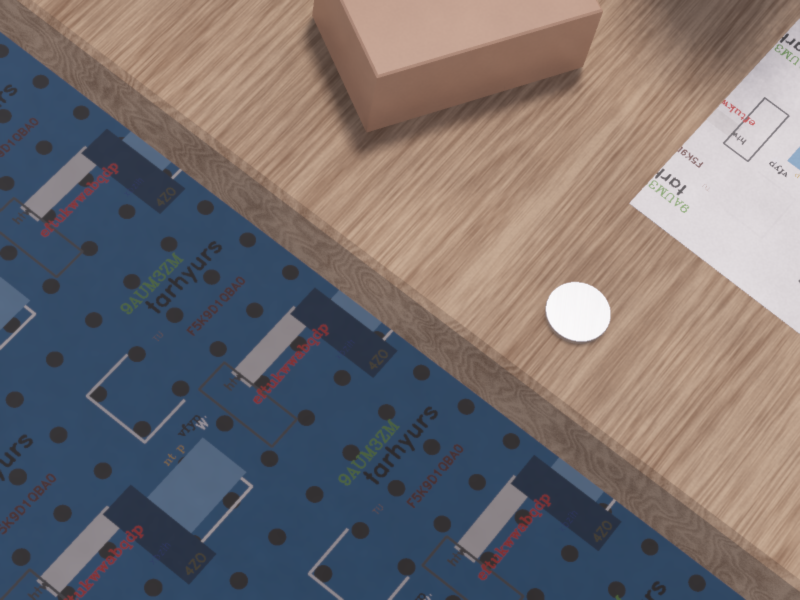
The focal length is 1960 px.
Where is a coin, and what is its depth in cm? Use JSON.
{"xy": [577, 313], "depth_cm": 55.4}
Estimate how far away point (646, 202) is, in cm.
57.5
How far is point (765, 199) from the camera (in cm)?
58.0
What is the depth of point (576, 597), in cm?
135.0
